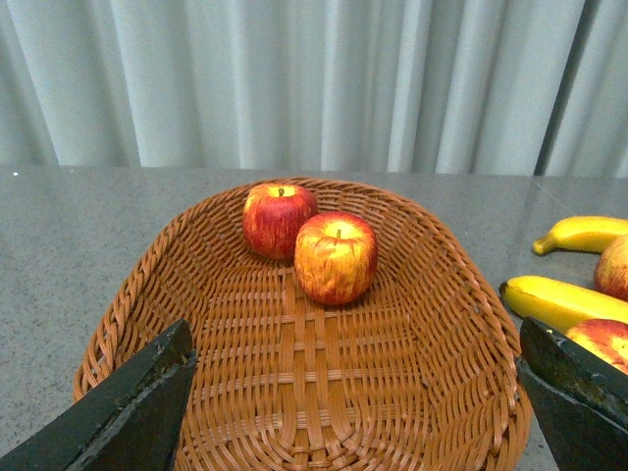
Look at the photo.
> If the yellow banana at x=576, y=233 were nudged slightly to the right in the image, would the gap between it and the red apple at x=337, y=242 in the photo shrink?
No
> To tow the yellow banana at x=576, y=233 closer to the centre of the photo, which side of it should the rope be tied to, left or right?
Left
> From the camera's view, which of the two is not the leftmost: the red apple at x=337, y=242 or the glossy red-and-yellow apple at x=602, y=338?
The glossy red-and-yellow apple
